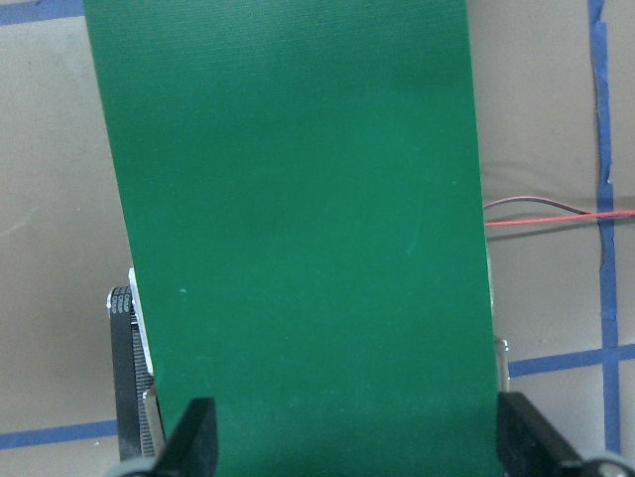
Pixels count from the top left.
- Please compute the straight-line distance between the surface at (226, 370) and the surface at (142, 272). Use a full sentence.
- The real-world distance between the surface at (226, 370) and the surface at (142, 272) is approximately 55mm.
- Find out if the surface at (142, 272) is farther than 340mm from the camera
(Y/N)
- N.
- Identify the one closer to the camera: the surface at (406, 122) or the surface at (44, 120). Use a full sentence.
- Checking the surface at (406, 122) against the surface at (44, 120), the one with less depth is the surface at (406, 122).
- How far apart, point to point, are the surface at (532, 95) and the surface at (406, 122)? Use a full sentence.
- A string stretched from the surface at (532, 95) to the surface at (406, 122) would measure 116mm.
- Can you tell how far the surface at (348, 378) is from the camera? Use a full sentence.
- From where the picture was taken, the surface at (348, 378) is about 203mm away.
- Depth of the surface at (532, 95) from the viewer? Use a full sentence.
- Seen from the camera, the surface at (532, 95) lies at a depth of 258mm.
- how far away is the surface at (226, 370) from the camera in this shot
Use a full sentence.
- In this image, the depth of the surface at (226, 370) is roughly 200mm.
- How far from the surface at (348, 378) is the surface at (165, 132)? Use a full sentence.
- The distance from the surface at (165, 132) to the surface at (348, 378) is 129mm.
